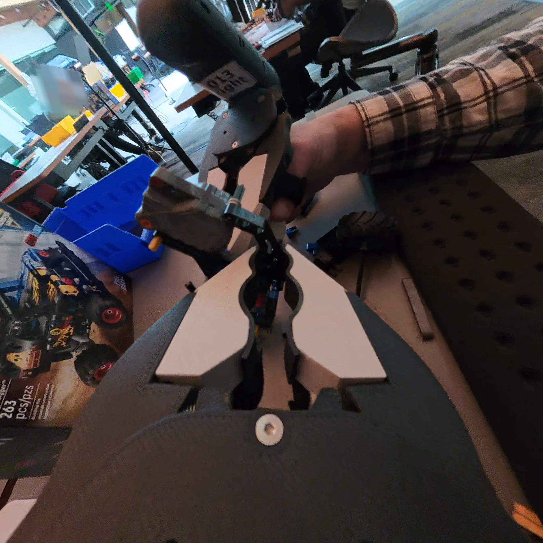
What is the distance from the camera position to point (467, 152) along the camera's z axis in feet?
0.744

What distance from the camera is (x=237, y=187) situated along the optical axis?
17.0cm

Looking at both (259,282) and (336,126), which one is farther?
(336,126)

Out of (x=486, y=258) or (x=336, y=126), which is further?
(x=336, y=126)

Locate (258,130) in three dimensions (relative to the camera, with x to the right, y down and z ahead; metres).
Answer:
(-0.010, -0.110, 0.177)

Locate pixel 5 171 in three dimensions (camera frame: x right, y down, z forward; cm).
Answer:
(-301.4, -113.2, 257.9)

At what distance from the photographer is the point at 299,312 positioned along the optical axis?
8.4 cm

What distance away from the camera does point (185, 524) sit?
0.123 ft

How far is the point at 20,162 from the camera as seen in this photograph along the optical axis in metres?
3.487

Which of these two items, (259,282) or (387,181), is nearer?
(259,282)

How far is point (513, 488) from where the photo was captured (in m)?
0.128

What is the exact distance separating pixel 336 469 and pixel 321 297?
0.184 feet

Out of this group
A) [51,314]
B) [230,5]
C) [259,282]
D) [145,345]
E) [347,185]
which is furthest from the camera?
[230,5]

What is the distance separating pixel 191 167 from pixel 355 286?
1496 millimetres

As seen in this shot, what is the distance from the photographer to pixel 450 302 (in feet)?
0.568

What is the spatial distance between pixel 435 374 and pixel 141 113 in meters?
4.459

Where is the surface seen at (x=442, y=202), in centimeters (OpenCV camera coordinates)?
(16.3, -6.6, 21.8)

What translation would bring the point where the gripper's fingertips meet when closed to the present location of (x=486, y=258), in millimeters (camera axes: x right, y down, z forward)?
(168, 5, 26)

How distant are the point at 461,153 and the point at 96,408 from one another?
32.8 cm

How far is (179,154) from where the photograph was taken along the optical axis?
1.362m

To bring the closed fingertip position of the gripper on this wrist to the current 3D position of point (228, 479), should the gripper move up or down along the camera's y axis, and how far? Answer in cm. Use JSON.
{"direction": "down", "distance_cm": 5.4}

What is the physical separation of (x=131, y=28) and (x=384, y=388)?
242.33 inches

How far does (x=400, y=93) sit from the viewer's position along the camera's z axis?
0.710 feet

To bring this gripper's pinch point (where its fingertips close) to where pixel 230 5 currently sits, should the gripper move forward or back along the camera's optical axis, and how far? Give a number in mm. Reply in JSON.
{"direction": "forward", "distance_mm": 1653}

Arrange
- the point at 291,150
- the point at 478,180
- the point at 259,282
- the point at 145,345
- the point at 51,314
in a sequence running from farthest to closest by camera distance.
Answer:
the point at 51,314 → the point at 478,180 → the point at 291,150 → the point at 259,282 → the point at 145,345

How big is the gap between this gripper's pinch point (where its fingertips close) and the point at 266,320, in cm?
5.1

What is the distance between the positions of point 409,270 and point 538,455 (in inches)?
5.43
